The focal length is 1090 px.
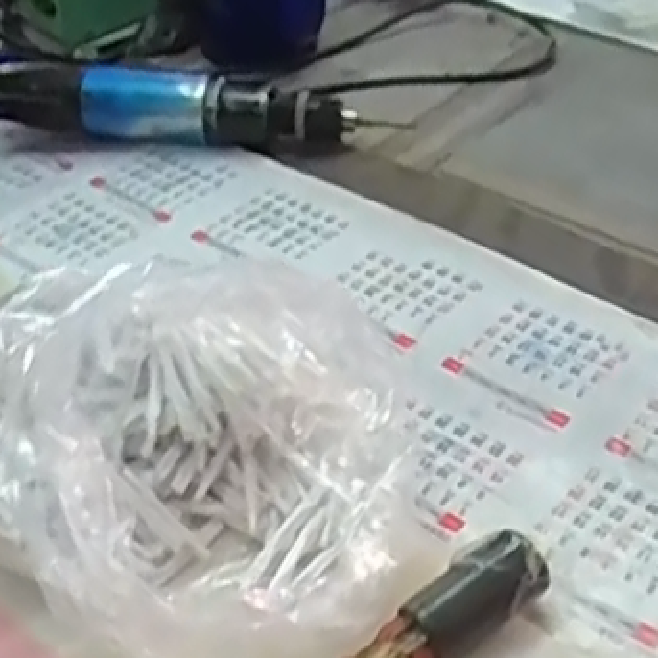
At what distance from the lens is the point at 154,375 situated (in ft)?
1.364

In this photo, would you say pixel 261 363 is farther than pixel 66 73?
No

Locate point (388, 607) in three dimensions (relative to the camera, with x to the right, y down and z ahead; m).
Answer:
(0.019, 0.090, 0.355)

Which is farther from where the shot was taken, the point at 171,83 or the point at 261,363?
the point at 171,83

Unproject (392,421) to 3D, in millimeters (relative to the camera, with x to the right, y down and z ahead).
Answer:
(23, 33, 391)

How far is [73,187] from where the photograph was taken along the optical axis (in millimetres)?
618

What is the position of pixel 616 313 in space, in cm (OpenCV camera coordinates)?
(12.9, -0.7, 48.6)

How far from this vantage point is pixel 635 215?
0.551 meters

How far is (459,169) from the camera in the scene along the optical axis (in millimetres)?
608

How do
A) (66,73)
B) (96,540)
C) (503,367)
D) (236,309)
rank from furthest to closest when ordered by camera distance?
1. (66,73)
2. (503,367)
3. (236,309)
4. (96,540)

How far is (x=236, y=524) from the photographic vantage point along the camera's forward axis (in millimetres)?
407

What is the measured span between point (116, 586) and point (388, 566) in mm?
85

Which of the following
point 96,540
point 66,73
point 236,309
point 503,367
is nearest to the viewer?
point 96,540

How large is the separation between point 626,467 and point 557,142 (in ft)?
0.858

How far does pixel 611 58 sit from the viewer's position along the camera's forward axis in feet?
2.340

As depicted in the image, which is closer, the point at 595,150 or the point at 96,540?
the point at 96,540

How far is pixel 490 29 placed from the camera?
0.757 m

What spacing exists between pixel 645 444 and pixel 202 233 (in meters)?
0.257

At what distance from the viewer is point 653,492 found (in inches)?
16.04

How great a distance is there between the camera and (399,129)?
0.628 meters

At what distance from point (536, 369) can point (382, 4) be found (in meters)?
0.424

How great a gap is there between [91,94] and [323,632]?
0.378 metres
